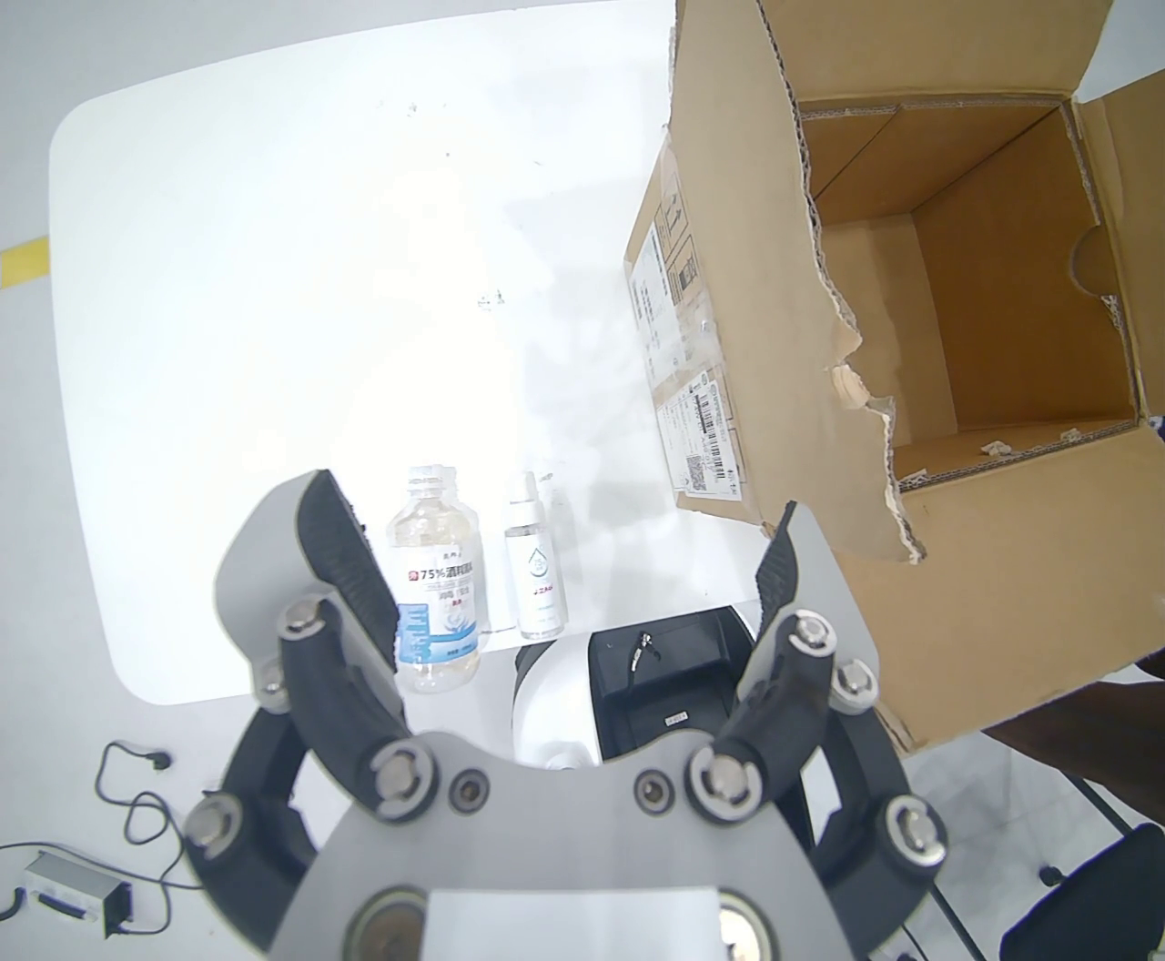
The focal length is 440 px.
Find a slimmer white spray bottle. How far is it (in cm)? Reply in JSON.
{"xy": [535, 581], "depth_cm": 36.0}
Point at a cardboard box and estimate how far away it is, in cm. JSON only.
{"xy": [965, 285], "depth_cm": 36.9}
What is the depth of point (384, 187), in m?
0.385
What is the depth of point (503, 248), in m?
0.393
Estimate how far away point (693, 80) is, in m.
0.173
